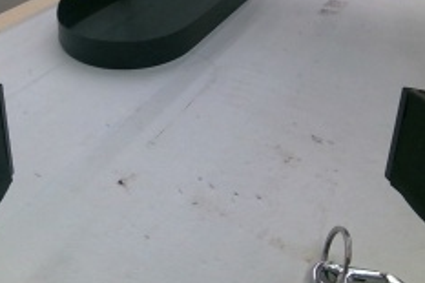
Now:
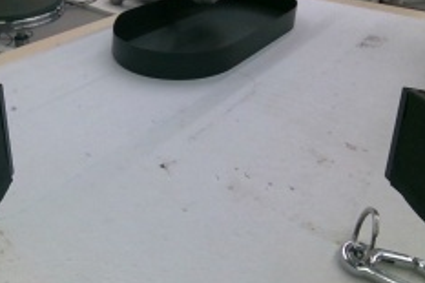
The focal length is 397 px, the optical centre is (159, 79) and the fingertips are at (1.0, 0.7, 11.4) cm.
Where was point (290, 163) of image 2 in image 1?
[256, 166]
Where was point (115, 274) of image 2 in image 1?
out of view
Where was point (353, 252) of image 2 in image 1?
[324, 273]
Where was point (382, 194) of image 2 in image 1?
[350, 196]
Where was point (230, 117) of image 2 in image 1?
[191, 113]
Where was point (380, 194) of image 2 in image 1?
[348, 196]
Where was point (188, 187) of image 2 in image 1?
[150, 206]
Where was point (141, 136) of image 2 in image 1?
[95, 145]
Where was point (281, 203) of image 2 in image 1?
[248, 217]
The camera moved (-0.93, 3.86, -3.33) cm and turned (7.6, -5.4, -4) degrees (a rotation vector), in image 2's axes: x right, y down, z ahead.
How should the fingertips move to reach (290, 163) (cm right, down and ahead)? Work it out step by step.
Match in image 1: (256, 166)
Lens distortion: small
With the camera's turn undone = (256, 166) rotated by (-7.6, 5.4, 4) degrees = (293, 235)
Disparity in y = 235 - 163 = 72 px
Pixels from centre = 235 - 79 = 156 px
Depth = (focal length * move down - pixels from centre * move ahead) / disparity = (397 * 3.86 - 156 * (-3.33)) / 72 = (1532.42 - (-519.48)) / 72 = 2051.9 / 72 = 28.5 cm
Right of the camera = (x - centre x) * depth / focal length = (290 - 159) * 28.5 / 397 = 9.4 cm
Down from the camera = (y - centre y) * depth / focal length = (163 - 79) * 28.5 / 397 = 6.0 cm
From the fingertips = (right, down, depth) - fingertips = (9.4, 6.0, 28.5) - (1.0, 0.7, 11.4) = (8.4, 5.3, 17.1) cm
Between the fingers? no
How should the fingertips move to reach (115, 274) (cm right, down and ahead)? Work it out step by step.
Match in image 1: out of view, so can't triangulate
Depth ≈ 20.8 cm
Right of the camera = (x - centre x) * depth / focal length = (115 - 159) * 20.8 / 397 = -2.3 cm
Down from the camera = (y - centre y) * depth / focal length = (274 - 79) * 20.8 / 397 = 10.2 cm
From the fingertips = (right, down, depth) - fingertips = (-2.3, 10.2, 20.8) - (1.0, 0.7, 11.4) = (-3.3, 9.5, 9.4) cm
Between the fingers? no
